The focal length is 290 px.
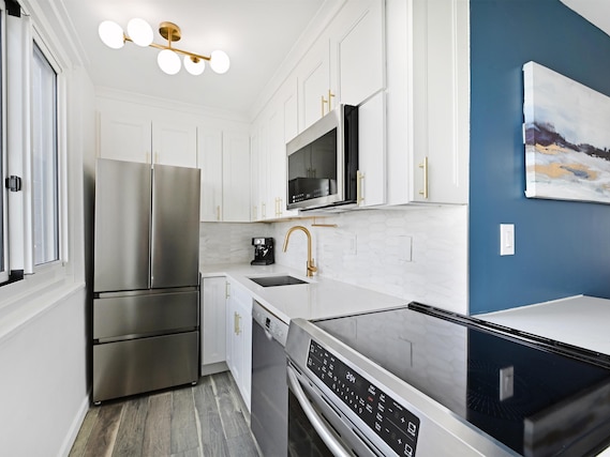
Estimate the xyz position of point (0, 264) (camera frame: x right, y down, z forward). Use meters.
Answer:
(-1.25, 0.15, 1.11)

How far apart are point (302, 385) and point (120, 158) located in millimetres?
2493

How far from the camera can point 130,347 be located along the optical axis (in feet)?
6.79

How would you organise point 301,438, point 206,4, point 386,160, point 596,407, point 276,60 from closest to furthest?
point 596,407
point 301,438
point 386,160
point 206,4
point 276,60

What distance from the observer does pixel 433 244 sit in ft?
4.38

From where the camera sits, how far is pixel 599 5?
4.96ft

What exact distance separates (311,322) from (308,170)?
2.91 ft

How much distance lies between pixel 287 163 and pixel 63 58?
5.01 feet

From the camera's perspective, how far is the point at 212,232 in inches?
122

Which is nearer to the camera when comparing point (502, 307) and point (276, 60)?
point (502, 307)

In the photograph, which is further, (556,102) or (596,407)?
(556,102)

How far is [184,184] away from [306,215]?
3.26 feet

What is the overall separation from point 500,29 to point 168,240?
2302mm

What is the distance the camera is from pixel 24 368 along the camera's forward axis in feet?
3.61

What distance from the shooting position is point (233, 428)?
1.79 m

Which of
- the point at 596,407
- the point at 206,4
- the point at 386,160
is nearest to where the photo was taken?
the point at 596,407

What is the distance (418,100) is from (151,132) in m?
2.42

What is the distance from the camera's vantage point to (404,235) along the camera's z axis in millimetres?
1495

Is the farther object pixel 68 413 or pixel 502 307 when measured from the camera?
pixel 68 413

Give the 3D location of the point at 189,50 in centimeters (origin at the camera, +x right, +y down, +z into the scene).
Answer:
(-80, -122, 194)

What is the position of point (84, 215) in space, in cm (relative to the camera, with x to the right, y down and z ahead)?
(-159, -9, 198)

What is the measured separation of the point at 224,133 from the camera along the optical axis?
293 cm

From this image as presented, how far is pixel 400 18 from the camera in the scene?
1.14 m
